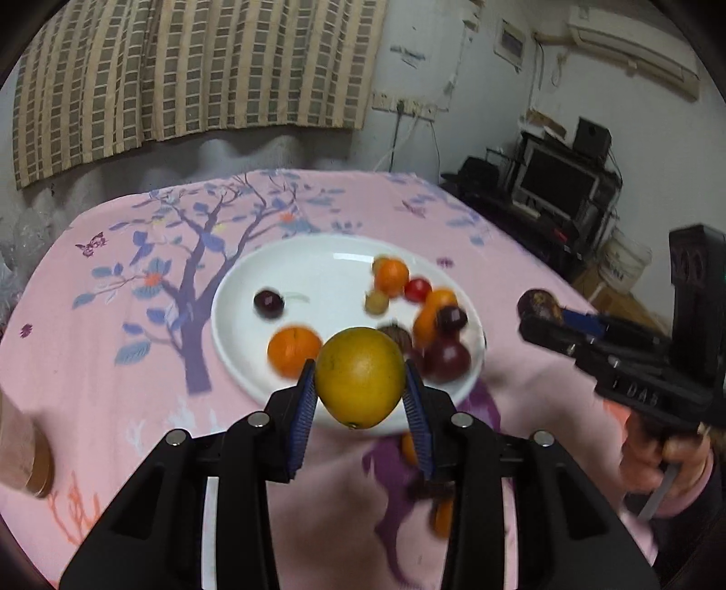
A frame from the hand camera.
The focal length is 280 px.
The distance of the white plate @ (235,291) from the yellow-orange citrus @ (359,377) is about 19.8cm.
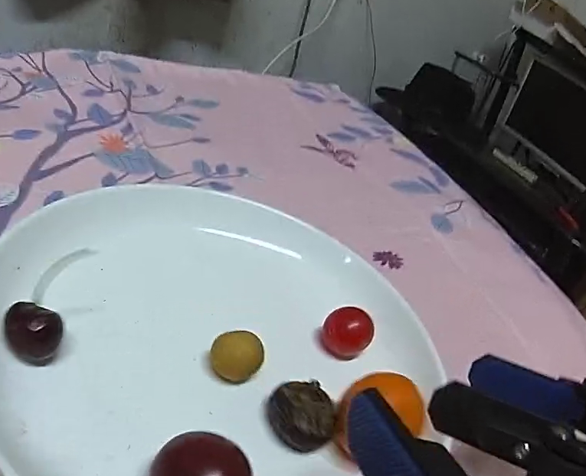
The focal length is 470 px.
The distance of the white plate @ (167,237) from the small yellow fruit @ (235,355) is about 10.7cm.
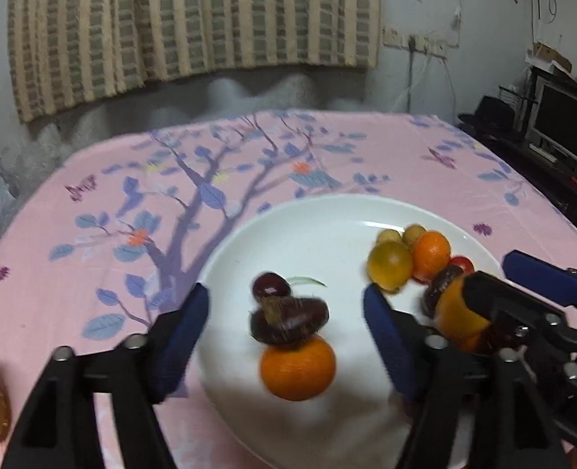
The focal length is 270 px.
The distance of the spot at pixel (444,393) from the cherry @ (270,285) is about 14.6cm.
